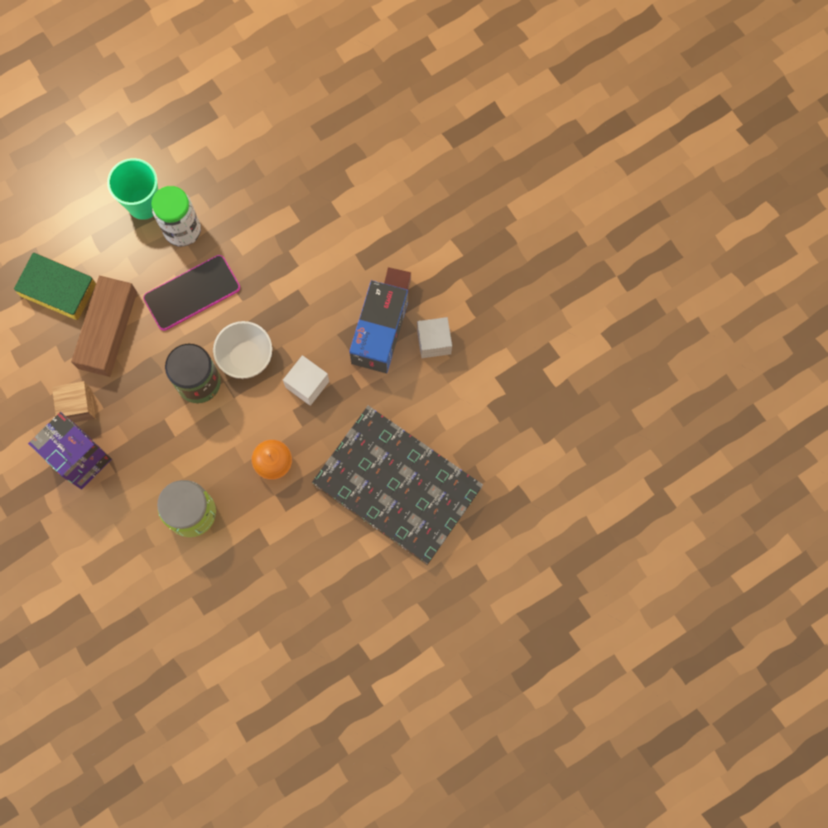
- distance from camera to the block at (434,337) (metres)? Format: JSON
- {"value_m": 2.07}
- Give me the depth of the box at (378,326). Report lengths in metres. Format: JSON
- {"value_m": 2.05}
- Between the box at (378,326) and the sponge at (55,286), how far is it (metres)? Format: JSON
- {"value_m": 0.55}
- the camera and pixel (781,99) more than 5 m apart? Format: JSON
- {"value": false}
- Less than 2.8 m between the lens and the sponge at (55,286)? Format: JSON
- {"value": true}
